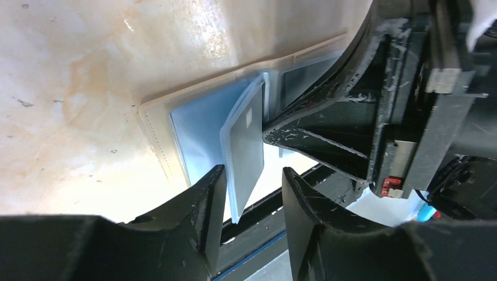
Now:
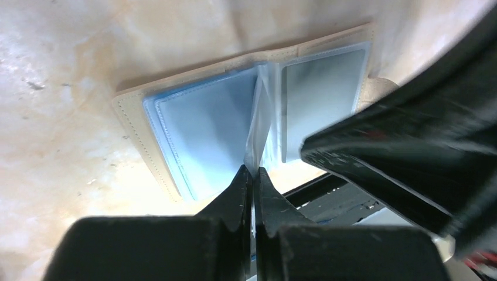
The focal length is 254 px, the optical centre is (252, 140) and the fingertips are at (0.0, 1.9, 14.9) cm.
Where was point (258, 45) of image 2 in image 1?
[259, 57]
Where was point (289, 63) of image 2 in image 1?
[287, 70]
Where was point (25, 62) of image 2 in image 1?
[17, 80]
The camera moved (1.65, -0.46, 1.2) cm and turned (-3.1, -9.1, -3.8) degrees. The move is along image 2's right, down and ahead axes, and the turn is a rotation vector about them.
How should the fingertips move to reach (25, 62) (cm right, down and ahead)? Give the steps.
In image 1: (17, 80)
Lens distortion: small
Without the rotation = (17, 80) rotated by (3.1, 9.1, 3.8) degrees = (84, 61)
Shift in x = 84 - 25 = 59 px
Pixels from centre = 84 - 252 = -168 px
Depth = (focal length * move right - pixels from centre * move ahead) / shift = (254 * 1.65 - (-168) * 1.2) / 59 = (419.1 - (-201.6)) / 59 = 620.7 / 59 = 10.5 cm
Right of the camera = (x - centre x) * depth / focal length = (25 - 252) * 10.5 / 254 = -9.4 cm
Down from the camera = (y - centre y) * depth / focal length = (62 - 140) * 10.5 / 254 = -3.2 cm
Offset = (right, down, depth) - fingertips = (-9.4, -3.2, 10.5) - (0.0, 1.9, 14.9) = (-9.4, -5.1, -4.4) cm
Between the fingers? no
